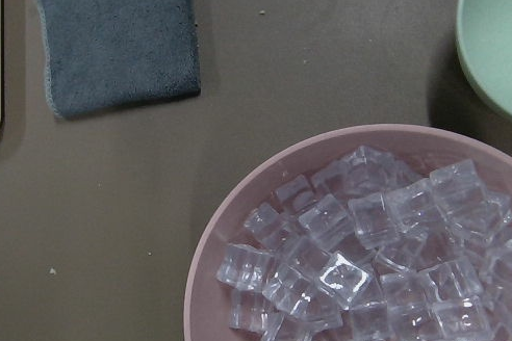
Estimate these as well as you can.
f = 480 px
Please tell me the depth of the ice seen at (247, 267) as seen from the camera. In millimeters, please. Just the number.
284
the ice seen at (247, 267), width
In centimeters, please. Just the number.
2.9
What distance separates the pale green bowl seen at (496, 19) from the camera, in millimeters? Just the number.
302
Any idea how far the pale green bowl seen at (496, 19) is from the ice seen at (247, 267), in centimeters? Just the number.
22.3
